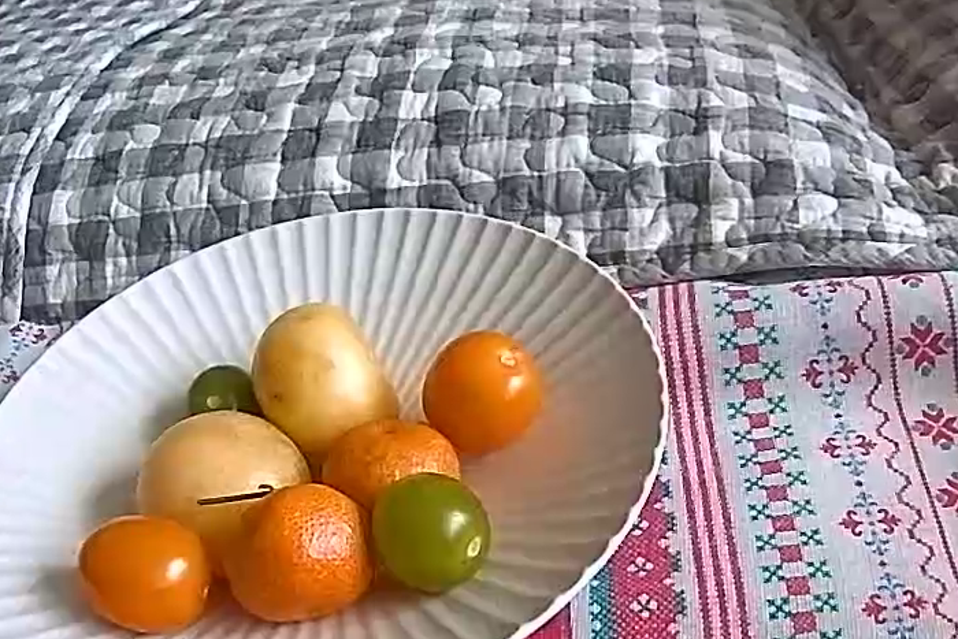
Query: In normalised coordinates running from -1 at the left edge to +1 at the right edge, is the orange fruit at (297,565)'s horizontal coordinate positive or negative?
Result: Negative.
Query: Picture this frame reflected across its horizontal center line. On which side of the orange tomato at (145,571), right or left, does the green tomato at (427,528) land?
Result: Right.
Query: Facing the same way as the lens, would the orange fruit at (297,565) be off to your left or right?
Result: Left.
Query: If the orange tomato at (145,571) slid into the green tomato at (427,528), which way would the green tomato at (427,528) get knocked from the camera's view, left or right?
Result: Right.
